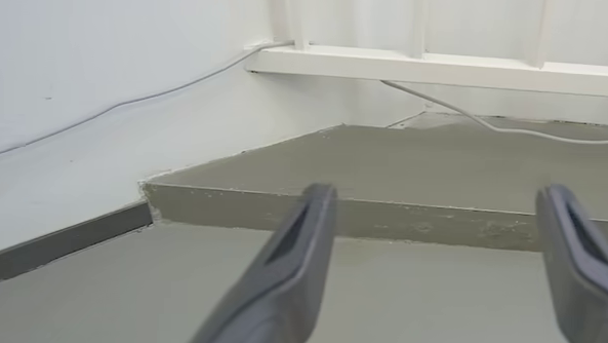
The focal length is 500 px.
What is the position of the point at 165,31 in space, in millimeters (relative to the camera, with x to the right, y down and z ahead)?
(-191, -199, 761)

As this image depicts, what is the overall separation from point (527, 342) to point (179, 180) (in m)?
0.587

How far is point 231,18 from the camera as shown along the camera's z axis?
795 millimetres

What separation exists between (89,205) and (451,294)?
561mm

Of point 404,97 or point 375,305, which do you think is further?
point 404,97

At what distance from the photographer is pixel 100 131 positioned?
0.791 meters

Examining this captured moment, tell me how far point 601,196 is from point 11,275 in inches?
35.70

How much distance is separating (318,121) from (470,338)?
1.657ft

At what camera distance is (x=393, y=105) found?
98.5cm

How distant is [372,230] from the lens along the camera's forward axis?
0.799 meters

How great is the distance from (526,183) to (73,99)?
0.680m

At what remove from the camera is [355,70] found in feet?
2.638

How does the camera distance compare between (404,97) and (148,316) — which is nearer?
(148,316)

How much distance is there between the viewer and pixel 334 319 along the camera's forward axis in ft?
2.243

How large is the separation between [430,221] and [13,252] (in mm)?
609

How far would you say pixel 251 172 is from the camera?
0.870m

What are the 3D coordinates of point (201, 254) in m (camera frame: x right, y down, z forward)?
(-0.154, 0.127, 0.824)

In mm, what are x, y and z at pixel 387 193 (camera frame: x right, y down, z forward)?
(131, 34, 786)

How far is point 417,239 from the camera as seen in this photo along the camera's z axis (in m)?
0.784

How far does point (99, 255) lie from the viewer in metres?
0.846
